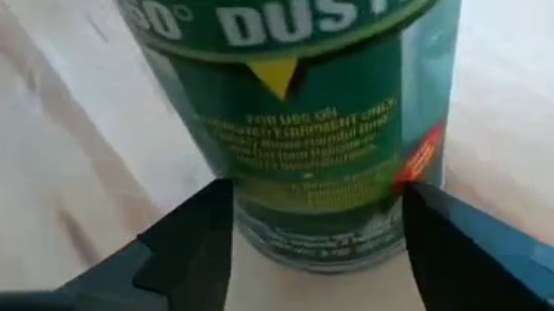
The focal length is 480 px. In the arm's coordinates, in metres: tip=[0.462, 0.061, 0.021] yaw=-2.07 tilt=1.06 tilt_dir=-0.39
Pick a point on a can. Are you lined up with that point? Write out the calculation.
Can: at (307, 61)
Where the gripper would land if lowered straight down: (331, 201)
Offset right in the picture ≈ 0.002 m
Offset up in the picture ≈ -0.002 m
Picture right, in the arm's axes = (cos(yaw), sin(yaw)) = (cos(-2.07), sin(-2.07)) = (-0.479, -0.878)
Picture up, in the arm's axes = (-sin(yaw), cos(yaw)) = (0.878, -0.479)
Move = offset right × picture right + offset up × picture up = 0.002 × (-0.479, -0.878) + (-0.002) × (0.878, -0.479) = (-0.003, -0.001) m
Target = tip + move = (0.462, 0.061) + (-0.003, -0.001) = (0.459, 0.060) m
Distance to move = √((-0.003)² + (-0.001)²) = 0.003 m
Lined up (within 0.02 m)? 0.003 < 0.02, so yes
